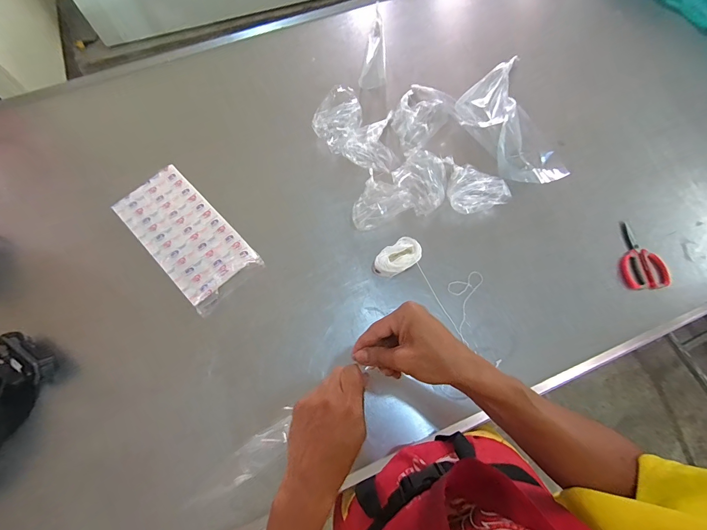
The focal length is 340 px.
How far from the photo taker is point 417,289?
0.659m

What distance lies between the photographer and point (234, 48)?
0.934 m

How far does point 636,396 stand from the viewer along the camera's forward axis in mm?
1329

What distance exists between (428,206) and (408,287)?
0.178m

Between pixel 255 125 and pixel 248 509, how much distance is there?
79.0 cm

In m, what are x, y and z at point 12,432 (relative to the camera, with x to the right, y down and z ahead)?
(-0.571, 0.281, 0.569)

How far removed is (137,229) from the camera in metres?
0.714

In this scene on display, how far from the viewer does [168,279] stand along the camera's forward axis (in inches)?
26.47

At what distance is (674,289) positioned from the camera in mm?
654

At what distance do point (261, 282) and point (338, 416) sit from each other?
1.266 feet

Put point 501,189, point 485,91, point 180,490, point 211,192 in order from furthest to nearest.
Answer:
point 485,91, point 211,192, point 501,189, point 180,490

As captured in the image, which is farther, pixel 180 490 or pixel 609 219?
pixel 609 219

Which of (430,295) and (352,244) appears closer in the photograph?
(430,295)

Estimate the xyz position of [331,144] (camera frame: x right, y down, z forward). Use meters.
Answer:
(-0.051, -0.272, 0.767)

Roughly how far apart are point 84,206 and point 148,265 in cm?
22.4

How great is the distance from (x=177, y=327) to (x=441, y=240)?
54.6 centimetres

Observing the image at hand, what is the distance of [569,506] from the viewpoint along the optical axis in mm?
341

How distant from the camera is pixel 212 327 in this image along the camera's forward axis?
63.7 centimetres

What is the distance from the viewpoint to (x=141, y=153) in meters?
0.802

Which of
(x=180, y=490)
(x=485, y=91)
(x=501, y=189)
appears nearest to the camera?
(x=180, y=490)

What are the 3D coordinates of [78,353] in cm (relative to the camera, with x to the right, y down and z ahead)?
(-50.7, 16.3, 62.6)

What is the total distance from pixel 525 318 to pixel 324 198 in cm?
48.2

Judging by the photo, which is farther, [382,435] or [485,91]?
[485,91]
